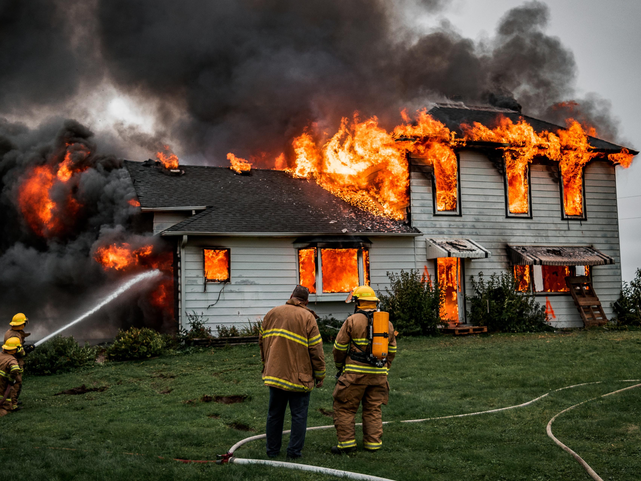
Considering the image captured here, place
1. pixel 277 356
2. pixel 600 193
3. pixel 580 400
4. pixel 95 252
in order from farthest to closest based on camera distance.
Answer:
pixel 600 193
pixel 95 252
pixel 580 400
pixel 277 356

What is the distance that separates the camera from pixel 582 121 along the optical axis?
19.9 metres

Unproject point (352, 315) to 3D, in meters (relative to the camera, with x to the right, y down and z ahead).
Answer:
(0.35, 0.83, 6.24)

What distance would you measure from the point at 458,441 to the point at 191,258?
10.5 m

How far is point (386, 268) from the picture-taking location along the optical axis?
1724cm

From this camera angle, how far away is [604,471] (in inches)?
201

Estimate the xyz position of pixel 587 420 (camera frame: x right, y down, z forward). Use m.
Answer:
(3.26, 2.20, 6.89)

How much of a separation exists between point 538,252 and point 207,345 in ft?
35.6

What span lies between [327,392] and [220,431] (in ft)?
7.94

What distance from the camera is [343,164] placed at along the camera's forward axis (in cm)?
1860

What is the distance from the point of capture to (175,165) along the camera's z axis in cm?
1867

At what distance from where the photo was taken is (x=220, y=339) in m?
14.7

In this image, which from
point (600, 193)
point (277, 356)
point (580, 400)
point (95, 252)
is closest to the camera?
point (277, 356)

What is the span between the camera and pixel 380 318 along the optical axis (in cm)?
623

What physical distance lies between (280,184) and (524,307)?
28.9 feet

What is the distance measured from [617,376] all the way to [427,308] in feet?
22.7

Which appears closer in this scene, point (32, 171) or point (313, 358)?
point (313, 358)

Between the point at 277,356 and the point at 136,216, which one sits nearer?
the point at 277,356

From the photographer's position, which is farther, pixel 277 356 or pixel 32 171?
pixel 32 171

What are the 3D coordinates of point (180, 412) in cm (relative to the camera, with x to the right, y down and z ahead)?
(-204, 249, 806)

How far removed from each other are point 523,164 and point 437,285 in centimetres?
557

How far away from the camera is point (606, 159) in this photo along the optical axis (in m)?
19.6

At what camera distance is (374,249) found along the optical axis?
17.2 meters
